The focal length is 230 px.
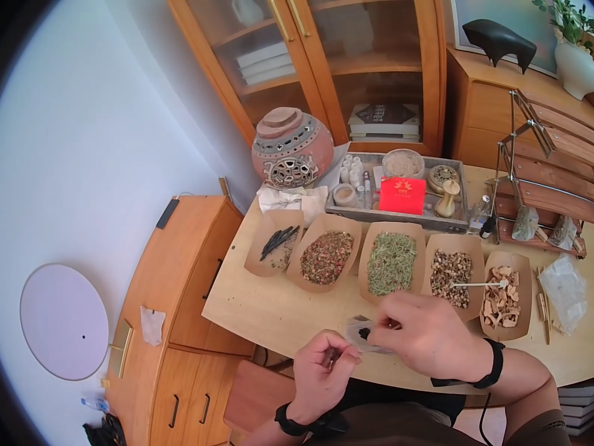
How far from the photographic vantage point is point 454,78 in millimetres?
465

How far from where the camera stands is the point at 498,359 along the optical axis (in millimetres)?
152

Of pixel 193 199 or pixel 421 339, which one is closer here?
pixel 421 339

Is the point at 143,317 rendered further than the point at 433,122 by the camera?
Yes

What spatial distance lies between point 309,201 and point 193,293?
0.532 meters

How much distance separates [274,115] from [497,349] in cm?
59.1

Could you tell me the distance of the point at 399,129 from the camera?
0.710 m

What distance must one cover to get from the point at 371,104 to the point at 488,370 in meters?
0.952

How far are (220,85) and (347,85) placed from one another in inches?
19.45

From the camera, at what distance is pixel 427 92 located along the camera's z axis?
1.670 ft

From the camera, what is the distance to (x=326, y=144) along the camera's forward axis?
0.518 meters

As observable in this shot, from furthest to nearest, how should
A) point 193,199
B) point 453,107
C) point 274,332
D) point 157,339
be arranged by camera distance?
1. point 193,199
2. point 157,339
3. point 453,107
4. point 274,332

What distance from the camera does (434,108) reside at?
537mm

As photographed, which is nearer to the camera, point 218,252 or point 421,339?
point 421,339

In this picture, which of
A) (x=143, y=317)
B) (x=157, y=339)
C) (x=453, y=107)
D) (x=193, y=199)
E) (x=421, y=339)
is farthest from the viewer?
(x=193, y=199)

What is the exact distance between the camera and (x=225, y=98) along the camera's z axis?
0.764 m

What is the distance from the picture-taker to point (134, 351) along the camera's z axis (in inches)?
25.00

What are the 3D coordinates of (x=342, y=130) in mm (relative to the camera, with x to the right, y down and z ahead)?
(152, -328, 750)

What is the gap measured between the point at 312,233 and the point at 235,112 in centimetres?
62.4

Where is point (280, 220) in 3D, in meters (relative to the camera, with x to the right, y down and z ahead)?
(-0.039, -0.007, 0.561)

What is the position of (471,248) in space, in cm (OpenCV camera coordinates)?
(33.2, 4.7, 34.5)

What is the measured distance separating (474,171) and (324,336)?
538 mm

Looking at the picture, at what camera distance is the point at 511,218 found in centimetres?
31.9
